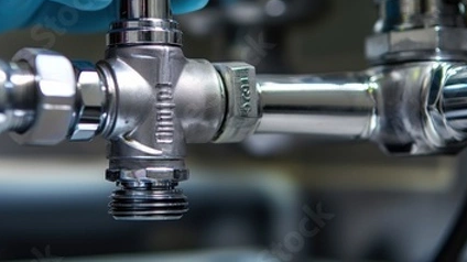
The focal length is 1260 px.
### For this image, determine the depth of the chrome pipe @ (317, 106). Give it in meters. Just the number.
0.830

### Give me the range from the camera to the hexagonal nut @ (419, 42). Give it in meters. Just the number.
0.837

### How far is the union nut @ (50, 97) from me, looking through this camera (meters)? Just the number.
0.708

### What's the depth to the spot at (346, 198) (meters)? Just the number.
1.189

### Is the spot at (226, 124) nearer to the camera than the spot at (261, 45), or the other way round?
spot at (226, 124)

